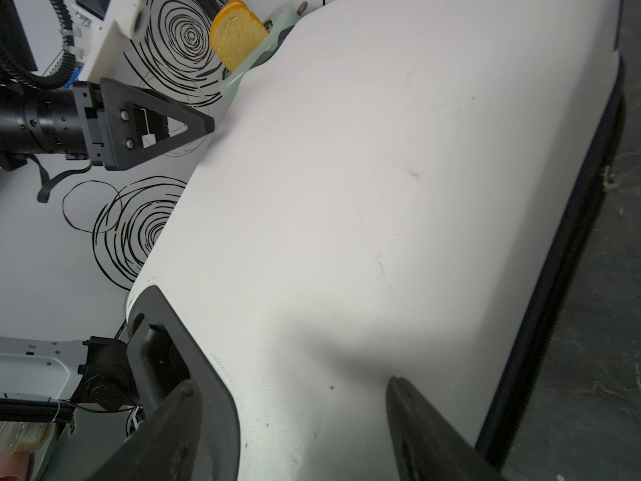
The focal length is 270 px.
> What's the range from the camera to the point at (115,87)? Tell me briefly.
Around 202 mm.
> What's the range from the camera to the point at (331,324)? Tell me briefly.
Around 127 mm.
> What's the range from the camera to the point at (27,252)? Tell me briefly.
Around 524 mm.
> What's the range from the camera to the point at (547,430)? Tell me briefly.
Around 226 mm.
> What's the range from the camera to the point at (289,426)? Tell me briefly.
Around 117 mm.
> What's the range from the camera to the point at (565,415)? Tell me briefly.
Around 225 mm.
